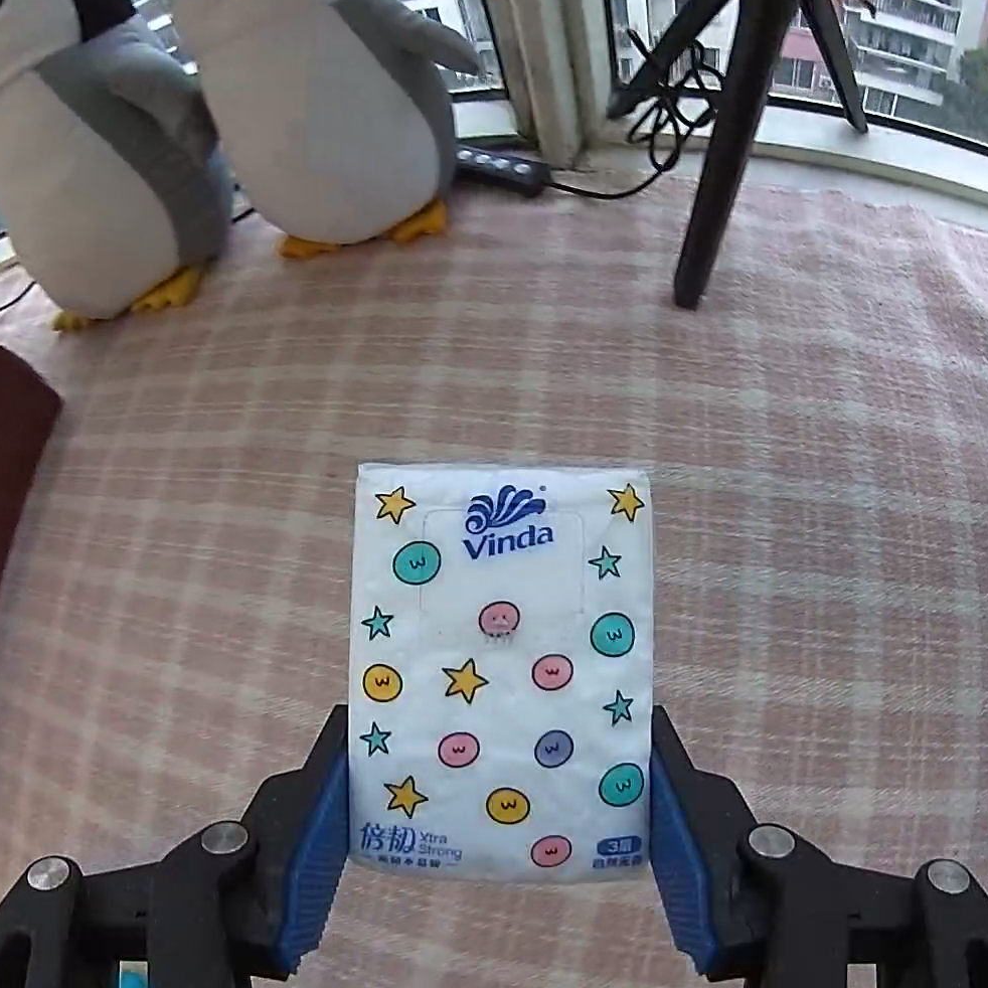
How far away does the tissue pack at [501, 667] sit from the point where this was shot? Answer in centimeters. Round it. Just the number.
10
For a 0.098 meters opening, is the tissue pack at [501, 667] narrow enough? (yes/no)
Yes
